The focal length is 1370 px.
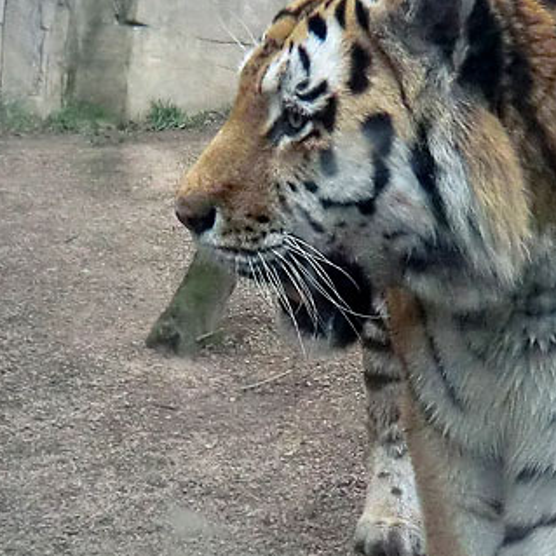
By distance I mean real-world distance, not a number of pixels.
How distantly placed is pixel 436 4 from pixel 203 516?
1810mm

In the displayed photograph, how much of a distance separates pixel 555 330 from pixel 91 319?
3.07 metres

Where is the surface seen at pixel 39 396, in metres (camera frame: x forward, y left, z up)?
(4.35, 0.77, -0.38)

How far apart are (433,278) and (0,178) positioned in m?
5.35

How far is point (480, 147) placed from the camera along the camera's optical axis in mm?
2137

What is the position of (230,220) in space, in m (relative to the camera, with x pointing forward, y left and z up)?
(2.25, 0.08, 0.09)

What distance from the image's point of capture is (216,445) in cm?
404

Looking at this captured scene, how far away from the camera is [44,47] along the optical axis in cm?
927

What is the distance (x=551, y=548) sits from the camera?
2.41 metres

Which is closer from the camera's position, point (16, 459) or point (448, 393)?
point (448, 393)

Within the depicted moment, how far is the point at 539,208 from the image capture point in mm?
2201

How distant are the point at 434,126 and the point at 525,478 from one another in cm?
70

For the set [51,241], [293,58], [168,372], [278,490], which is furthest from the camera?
[51,241]

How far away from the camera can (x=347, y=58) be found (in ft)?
7.22

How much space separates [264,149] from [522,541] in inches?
33.6

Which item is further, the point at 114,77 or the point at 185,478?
the point at 114,77

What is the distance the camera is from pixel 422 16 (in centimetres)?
213

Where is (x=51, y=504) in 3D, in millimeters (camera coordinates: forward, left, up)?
(3544, 595, -595)

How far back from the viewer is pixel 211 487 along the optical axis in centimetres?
373

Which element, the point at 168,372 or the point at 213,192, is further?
the point at 168,372

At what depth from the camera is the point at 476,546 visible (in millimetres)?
2516

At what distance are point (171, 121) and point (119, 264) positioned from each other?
140 inches

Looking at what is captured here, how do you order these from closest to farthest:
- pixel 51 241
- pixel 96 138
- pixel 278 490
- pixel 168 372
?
pixel 278 490
pixel 168 372
pixel 51 241
pixel 96 138
